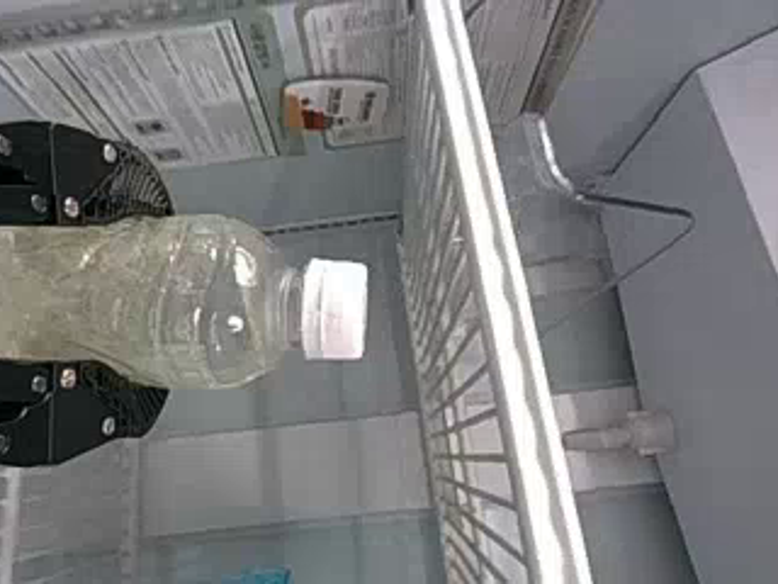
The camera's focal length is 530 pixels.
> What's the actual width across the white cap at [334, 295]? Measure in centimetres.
Probably around 1.9 centimetres.
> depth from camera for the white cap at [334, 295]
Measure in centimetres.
15.5 centimetres from the camera.
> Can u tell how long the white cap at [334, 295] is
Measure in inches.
It comes to about 1.2 inches.
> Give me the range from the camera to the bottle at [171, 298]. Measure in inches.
The camera is 5.6 inches from the bottle at [171, 298].
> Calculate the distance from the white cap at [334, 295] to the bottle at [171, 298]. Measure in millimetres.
I get 46 millimetres.
